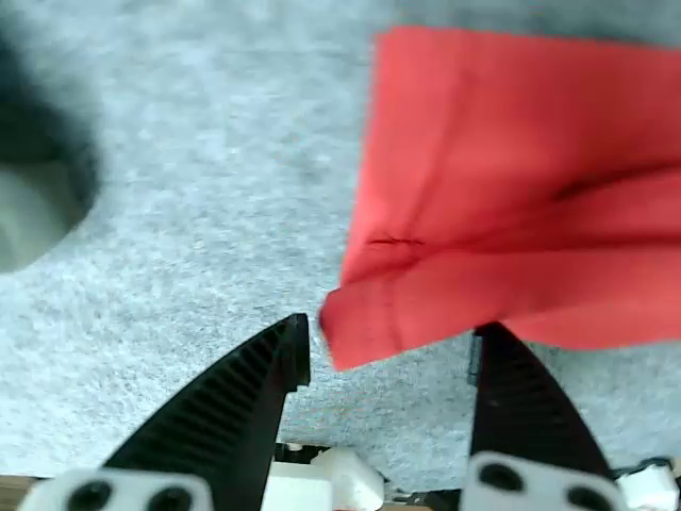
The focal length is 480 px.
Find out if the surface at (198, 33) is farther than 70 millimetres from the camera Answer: yes
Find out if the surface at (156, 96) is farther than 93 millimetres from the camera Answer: yes
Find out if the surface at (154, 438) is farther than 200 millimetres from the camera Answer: no
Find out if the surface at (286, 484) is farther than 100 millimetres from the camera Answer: yes
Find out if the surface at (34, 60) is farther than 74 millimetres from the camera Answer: yes
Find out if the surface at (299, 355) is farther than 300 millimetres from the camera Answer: no
